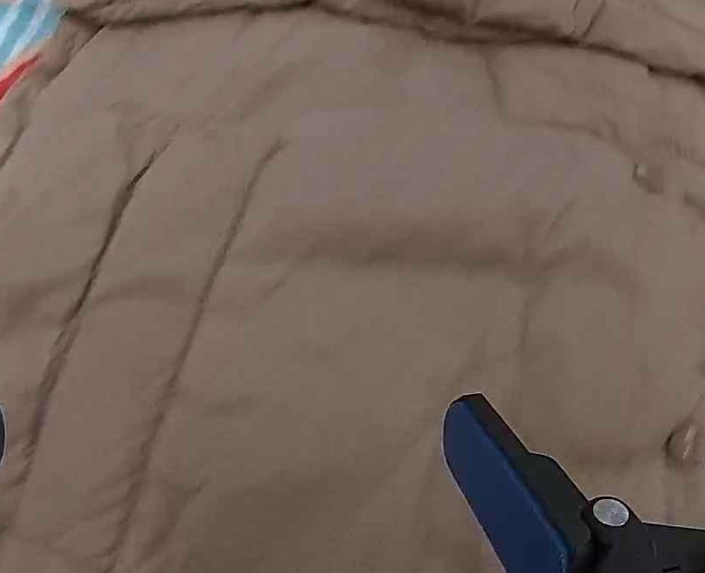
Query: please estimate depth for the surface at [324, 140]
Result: 18.1 cm
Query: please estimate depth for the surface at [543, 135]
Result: 19.5 cm
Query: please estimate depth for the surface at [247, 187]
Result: 17.2 cm
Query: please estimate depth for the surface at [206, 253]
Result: 16.3 cm
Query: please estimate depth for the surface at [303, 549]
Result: 13.9 cm
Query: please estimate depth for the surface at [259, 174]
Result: 17.4 cm
